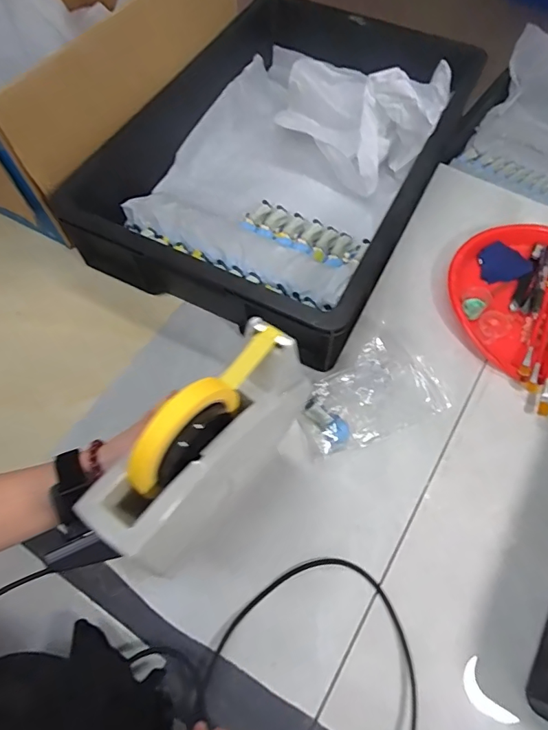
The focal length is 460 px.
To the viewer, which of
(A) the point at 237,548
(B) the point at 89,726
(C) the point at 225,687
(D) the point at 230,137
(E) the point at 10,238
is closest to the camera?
(B) the point at 89,726

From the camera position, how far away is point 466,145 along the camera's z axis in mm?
1096

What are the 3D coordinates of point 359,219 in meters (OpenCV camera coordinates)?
(0.133, -0.224, 0.703)

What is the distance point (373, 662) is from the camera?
464mm

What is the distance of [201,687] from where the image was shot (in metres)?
0.45

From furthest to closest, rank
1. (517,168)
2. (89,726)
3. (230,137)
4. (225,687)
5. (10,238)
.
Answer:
(517,168) → (230,137) → (10,238) → (225,687) → (89,726)

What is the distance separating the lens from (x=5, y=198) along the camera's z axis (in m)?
0.60

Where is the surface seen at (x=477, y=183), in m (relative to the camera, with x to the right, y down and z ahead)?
(0.335, -0.300, 0.742)

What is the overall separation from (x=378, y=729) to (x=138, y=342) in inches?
19.76

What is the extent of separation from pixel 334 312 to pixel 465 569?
0.31m

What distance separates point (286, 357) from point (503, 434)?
0.33 meters

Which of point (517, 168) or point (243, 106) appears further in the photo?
point (517, 168)

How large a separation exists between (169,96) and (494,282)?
55.4 cm

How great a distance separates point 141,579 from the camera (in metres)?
0.50

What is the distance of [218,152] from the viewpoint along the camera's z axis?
0.76 m

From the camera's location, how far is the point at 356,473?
1.776 ft

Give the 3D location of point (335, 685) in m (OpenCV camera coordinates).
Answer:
(0.060, 0.311, 0.458)

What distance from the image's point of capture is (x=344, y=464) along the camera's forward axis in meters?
0.55

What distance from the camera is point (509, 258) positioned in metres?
0.66

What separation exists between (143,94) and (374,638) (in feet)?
2.42

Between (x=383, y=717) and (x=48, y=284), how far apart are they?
2.100 feet

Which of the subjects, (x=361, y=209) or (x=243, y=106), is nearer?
(x=361, y=209)

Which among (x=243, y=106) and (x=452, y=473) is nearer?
(x=452, y=473)
